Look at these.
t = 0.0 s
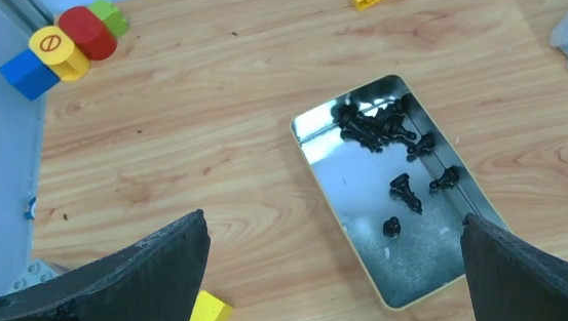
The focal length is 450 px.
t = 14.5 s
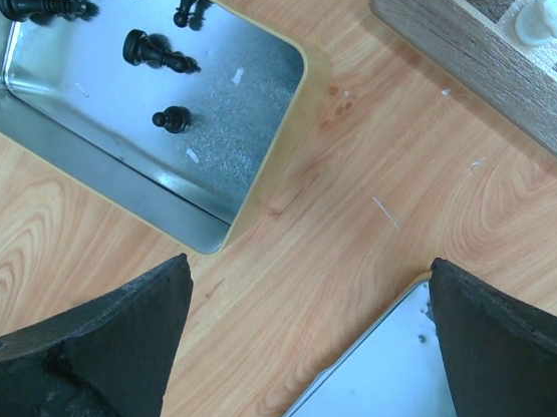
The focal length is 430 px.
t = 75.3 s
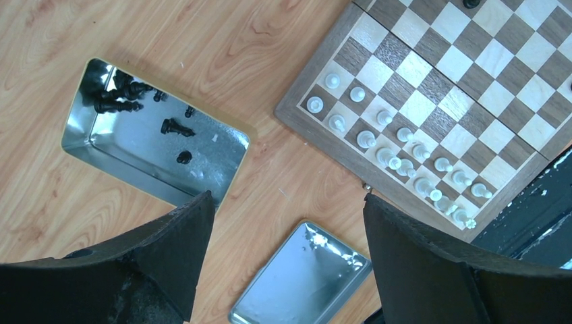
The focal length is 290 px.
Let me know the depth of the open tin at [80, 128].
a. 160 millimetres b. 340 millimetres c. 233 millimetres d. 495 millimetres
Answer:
b
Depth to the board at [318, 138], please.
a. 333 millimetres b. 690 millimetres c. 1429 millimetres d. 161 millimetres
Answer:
a
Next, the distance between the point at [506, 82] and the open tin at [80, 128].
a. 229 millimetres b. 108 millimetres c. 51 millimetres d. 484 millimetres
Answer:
d
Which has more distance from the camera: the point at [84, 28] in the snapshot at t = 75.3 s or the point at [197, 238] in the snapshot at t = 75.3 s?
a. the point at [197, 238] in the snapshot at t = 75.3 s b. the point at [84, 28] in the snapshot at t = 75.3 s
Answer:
b
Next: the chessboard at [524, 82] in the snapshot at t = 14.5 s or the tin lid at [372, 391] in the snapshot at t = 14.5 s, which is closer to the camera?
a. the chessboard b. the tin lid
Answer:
a
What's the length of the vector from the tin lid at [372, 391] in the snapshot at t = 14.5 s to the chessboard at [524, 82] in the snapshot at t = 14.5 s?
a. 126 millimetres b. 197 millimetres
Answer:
b
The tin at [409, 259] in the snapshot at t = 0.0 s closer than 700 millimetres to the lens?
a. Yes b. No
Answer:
a
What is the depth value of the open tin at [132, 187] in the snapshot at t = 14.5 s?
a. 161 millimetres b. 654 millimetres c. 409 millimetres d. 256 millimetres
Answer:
d
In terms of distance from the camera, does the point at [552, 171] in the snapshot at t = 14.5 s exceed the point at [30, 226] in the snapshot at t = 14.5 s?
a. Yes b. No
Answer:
b
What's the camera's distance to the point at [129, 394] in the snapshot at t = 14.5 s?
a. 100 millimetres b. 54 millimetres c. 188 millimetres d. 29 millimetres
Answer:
a
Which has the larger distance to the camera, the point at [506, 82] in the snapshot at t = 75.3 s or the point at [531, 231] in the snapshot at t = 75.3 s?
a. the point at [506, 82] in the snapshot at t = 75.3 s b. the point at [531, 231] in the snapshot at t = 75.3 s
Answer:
b
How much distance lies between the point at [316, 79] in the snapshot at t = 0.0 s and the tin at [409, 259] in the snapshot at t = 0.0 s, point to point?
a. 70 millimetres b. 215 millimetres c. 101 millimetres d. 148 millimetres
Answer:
b
